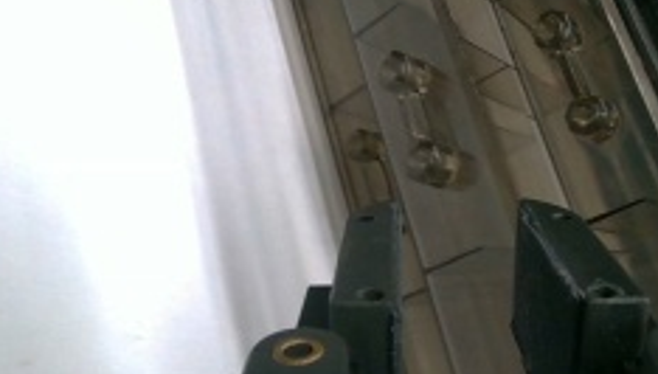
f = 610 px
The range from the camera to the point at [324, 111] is 21.7 cm.
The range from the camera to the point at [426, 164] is 17.1 cm.
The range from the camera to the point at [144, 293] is 14.2 cm.
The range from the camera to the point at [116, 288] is 13.8 cm.
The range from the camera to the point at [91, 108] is 15.4 cm.
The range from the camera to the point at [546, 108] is 15.8 cm.
